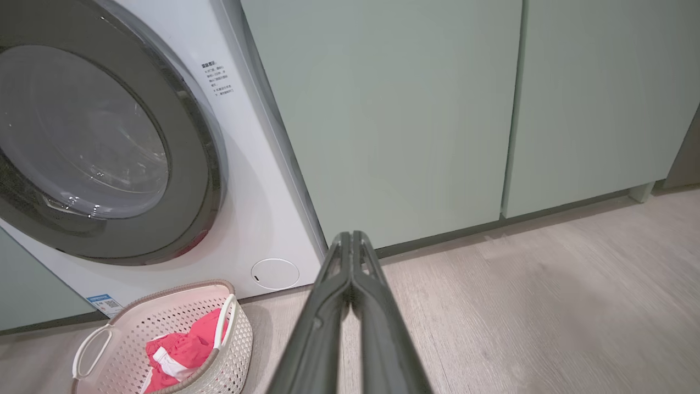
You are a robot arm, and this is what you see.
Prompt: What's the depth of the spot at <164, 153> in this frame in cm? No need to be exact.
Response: ~50 cm

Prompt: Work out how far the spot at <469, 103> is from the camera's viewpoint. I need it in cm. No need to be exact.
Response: ~50 cm

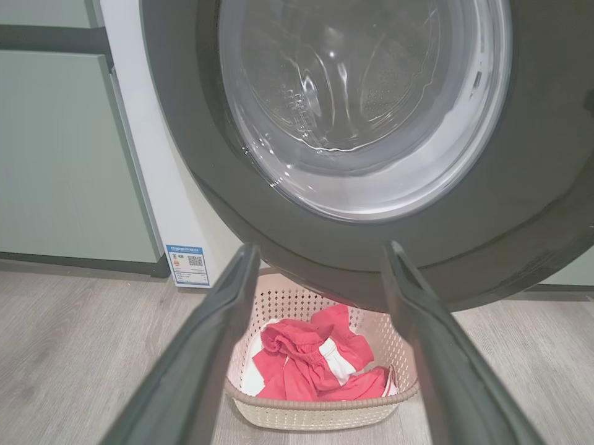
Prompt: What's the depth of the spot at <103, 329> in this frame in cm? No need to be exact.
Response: ~64 cm

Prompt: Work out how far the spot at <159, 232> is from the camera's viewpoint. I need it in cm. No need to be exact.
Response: ~59 cm

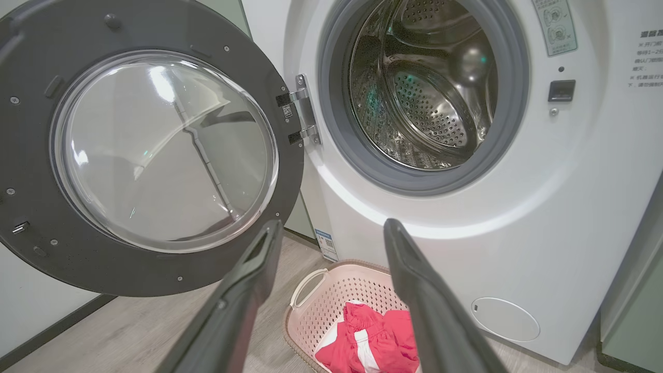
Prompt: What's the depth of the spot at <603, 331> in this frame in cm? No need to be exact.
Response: ~38 cm

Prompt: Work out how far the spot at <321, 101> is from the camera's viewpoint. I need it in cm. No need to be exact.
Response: ~51 cm

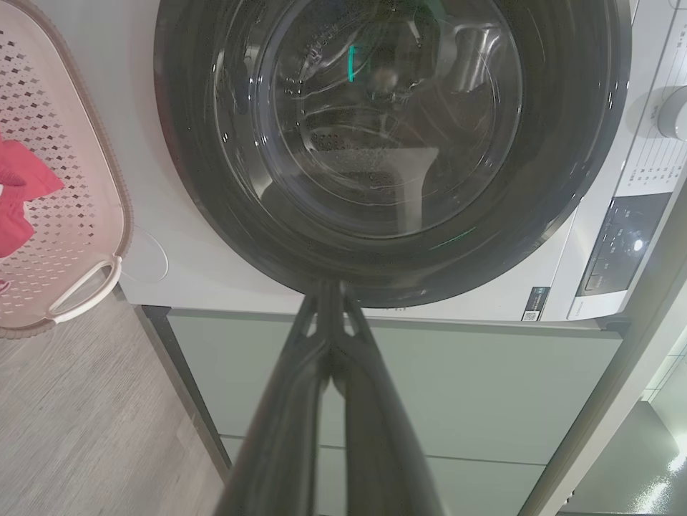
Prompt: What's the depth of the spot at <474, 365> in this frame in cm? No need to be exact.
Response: ~63 cm

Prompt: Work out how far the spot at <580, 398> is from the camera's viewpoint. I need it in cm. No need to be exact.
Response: ~64 cm

